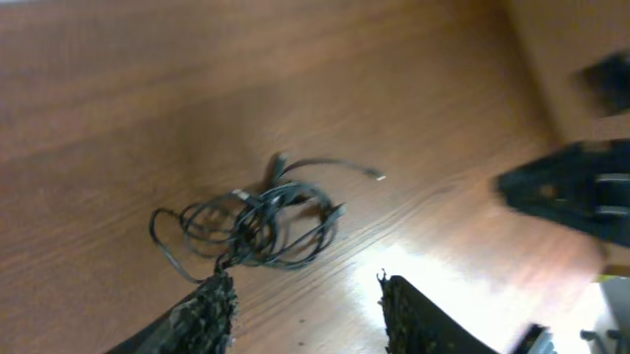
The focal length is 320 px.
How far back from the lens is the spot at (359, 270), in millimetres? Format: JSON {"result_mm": 442}
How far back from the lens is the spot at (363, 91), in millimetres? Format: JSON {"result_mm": 494}
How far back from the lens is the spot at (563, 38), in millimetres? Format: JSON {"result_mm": 686}
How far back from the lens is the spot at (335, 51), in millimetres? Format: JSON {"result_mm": 480}
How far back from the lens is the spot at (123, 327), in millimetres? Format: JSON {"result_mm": 311}
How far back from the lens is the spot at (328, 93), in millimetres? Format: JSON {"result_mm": 463}
